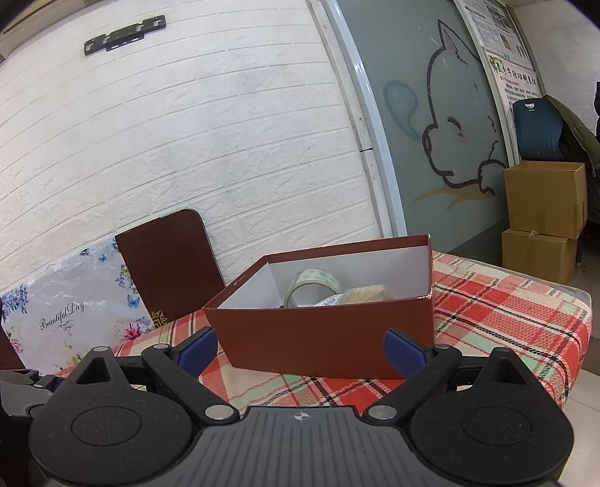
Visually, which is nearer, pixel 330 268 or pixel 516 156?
pixel 330 268

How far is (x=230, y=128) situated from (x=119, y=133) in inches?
11.00

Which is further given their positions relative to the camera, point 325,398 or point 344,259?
point 344,259

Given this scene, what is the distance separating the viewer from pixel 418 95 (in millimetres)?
770

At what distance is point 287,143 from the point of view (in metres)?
0.66

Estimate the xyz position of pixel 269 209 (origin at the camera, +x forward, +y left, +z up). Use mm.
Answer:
(678, 90, 135)

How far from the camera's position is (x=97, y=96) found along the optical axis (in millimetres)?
439

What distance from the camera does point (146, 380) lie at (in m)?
0.08

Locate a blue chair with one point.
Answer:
(536, 127)

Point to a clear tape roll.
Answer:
[313, 287]

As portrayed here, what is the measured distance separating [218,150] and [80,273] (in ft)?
1.48

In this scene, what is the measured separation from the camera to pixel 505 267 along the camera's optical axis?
0.98 metres

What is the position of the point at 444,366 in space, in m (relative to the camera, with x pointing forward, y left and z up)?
(0.073, -0.043, -0.032)

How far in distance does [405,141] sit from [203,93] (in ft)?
2.01

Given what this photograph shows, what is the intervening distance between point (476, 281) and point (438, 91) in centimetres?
83.4

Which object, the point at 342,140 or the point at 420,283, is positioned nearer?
the point at 420,283

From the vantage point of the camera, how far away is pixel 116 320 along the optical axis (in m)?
0.54

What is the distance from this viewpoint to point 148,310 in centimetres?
57.5

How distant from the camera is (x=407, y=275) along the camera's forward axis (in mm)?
400
